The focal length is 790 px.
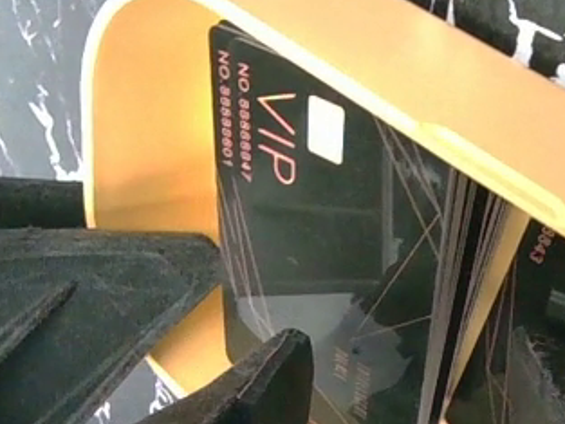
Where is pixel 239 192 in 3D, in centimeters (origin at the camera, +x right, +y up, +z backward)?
(-0.8, 0.4, -17.0)

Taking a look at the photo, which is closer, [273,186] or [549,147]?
[549,147]

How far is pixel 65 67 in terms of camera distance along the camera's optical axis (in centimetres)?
27.1

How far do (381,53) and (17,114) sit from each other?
212mm

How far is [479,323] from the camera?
16.0 cm

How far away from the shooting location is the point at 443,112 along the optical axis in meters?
0.11

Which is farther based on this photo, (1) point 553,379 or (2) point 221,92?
(2) point 221,92

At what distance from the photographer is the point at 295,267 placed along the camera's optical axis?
0.545ft

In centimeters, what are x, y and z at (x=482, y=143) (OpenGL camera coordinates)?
(2.8, 1.0, -10.8)

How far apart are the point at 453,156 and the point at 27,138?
9.15 inches

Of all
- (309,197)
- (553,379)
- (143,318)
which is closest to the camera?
(553,379)

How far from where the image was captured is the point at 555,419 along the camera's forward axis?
8.9 centimetres

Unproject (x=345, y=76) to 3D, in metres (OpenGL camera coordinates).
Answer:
(0.010, 0.020, -0.119)

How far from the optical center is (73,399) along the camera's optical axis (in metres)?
0.19

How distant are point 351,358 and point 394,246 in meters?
0.03

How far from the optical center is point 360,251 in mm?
149

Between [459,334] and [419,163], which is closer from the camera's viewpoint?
[419,163]

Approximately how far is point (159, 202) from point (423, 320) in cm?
7.8

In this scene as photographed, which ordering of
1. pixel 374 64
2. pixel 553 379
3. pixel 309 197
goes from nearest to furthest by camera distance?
1. pixel 553 379
2. pixel 374 64
3. pixel 309 197

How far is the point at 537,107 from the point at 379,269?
0.144ft

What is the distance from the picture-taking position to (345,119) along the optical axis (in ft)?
0.45

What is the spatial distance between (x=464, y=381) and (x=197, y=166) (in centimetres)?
8.1

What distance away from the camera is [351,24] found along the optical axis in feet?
0.45
